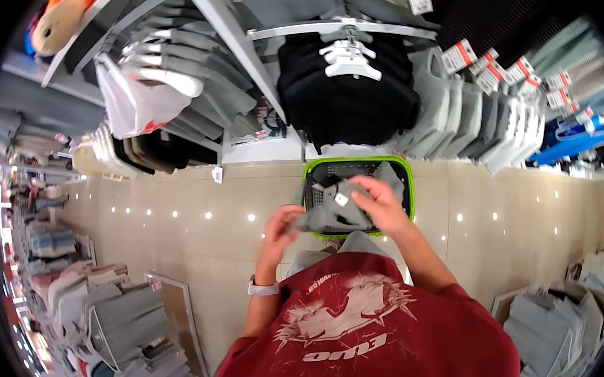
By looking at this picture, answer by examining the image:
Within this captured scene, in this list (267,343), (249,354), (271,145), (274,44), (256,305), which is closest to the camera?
(249,354)

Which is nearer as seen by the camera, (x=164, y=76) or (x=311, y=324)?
(x=311, y=324)

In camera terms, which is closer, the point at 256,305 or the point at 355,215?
the point at 355,215

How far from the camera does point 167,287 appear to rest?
1.576m

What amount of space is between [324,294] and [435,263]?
216 mm

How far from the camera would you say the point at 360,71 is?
54.7cm

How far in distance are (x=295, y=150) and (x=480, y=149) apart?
1090 mm

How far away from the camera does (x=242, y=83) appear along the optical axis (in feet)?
2.238

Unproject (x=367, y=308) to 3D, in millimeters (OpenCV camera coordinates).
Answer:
(99, 182, 281)

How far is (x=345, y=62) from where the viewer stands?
20.30 inches

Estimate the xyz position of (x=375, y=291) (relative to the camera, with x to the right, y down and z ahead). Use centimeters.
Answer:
(11.7, 16.4, 30.5)

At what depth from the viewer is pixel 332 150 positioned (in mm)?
1316

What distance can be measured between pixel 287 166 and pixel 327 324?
127.9 centimetres

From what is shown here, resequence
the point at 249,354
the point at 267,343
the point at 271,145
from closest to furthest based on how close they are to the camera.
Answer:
the point at 249,354, the point at 267,343, the point at 271,145

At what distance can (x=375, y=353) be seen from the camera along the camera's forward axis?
0.648 feet

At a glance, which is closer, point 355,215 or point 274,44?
point 355,215

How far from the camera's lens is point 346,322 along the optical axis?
0.281m

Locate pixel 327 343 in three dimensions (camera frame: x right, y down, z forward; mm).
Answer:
(36, 222, 251)

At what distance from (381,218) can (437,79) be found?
0.593 metres

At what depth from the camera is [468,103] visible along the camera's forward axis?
0.533 meters

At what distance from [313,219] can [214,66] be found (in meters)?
0.506

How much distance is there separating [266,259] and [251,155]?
121.6 cm

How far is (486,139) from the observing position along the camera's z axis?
0.580m
